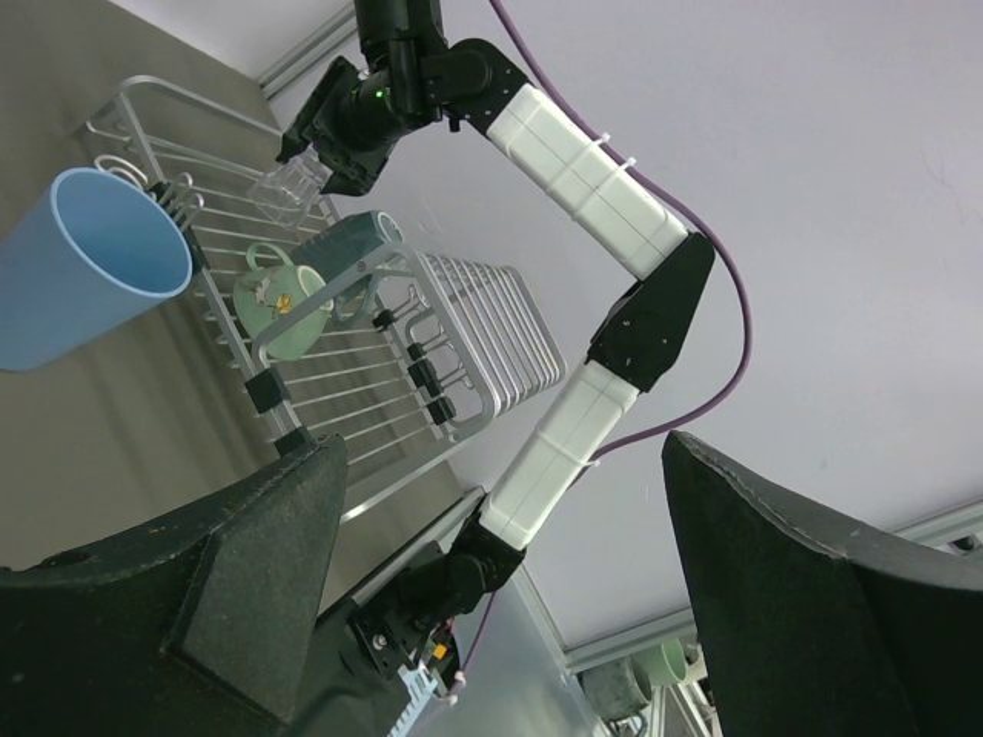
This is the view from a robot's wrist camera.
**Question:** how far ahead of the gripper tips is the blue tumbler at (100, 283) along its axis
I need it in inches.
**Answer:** approximately 6.5 inches

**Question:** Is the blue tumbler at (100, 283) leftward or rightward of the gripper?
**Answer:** left

